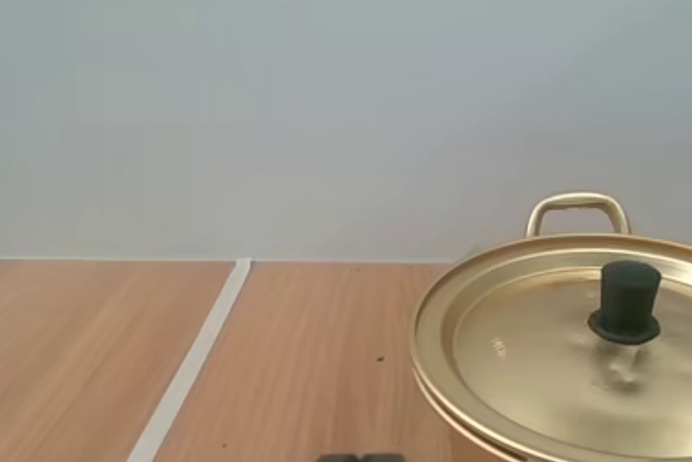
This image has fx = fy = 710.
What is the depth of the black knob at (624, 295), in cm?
27.7
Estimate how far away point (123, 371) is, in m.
0.390
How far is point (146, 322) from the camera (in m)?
0.434
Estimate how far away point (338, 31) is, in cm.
41.6
